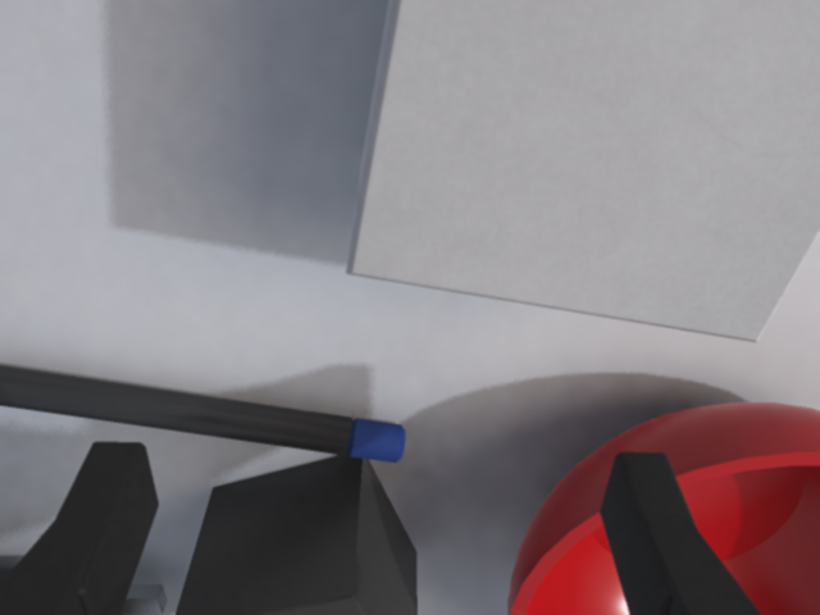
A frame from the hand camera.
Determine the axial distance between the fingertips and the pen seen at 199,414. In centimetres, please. 3.4 centimetres
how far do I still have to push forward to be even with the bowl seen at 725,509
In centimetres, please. 3.6 centimetres
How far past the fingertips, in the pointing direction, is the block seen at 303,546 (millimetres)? 17 millimetres
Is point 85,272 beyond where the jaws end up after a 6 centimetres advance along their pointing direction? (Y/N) N
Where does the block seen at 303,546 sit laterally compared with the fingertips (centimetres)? left by 1.7 centimetres
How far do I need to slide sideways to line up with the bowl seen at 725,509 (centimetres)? right by 7.8 centimetres
